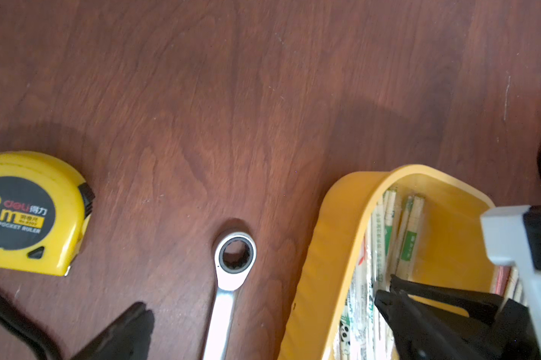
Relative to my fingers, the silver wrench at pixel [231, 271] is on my left.
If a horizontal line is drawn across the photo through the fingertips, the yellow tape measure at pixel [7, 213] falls above it.
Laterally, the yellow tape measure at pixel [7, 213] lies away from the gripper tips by 129 mm to the left.
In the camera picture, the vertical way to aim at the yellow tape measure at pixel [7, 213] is up.
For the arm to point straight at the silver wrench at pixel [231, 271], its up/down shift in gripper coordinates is 62 mm down.
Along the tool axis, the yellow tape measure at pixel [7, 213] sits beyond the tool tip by 35 mm.
